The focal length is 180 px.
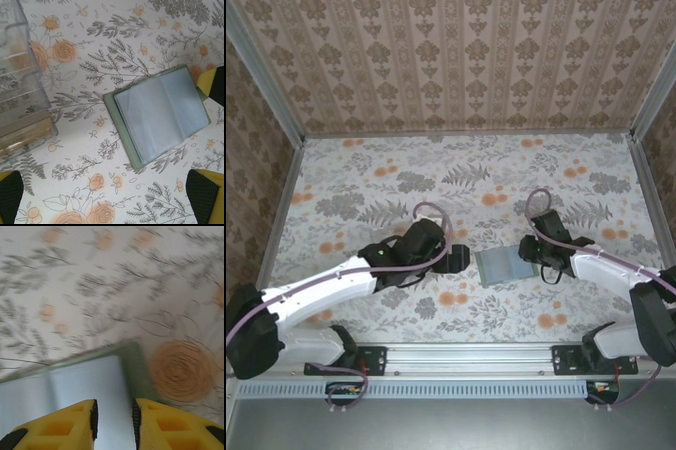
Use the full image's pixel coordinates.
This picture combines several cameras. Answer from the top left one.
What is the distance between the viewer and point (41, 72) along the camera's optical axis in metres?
0.203

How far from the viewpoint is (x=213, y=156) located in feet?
0.979

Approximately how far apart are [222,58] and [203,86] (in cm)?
15.2

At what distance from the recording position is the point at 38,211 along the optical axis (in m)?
0.180

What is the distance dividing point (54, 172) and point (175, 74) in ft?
0.730

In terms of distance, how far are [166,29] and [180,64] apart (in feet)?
0.199

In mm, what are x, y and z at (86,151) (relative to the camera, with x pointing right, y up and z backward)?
(-30, -47, -212)

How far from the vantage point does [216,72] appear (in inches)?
8.76

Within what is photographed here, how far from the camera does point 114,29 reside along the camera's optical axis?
10.09 inches

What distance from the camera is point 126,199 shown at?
0.224 m

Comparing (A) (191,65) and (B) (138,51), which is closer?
(B) (138,51)

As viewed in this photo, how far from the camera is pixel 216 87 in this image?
0.733 ft

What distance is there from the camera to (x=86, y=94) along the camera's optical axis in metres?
0.223

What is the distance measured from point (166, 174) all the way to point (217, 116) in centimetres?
14.5

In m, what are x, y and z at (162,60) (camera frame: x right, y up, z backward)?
(0.077, 0.079, -0.284)

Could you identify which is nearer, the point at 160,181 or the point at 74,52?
the point at 74,52

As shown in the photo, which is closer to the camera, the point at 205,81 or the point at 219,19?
the point at 205,81

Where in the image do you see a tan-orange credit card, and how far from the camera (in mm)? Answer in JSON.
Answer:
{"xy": [1, 140], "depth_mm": 136}
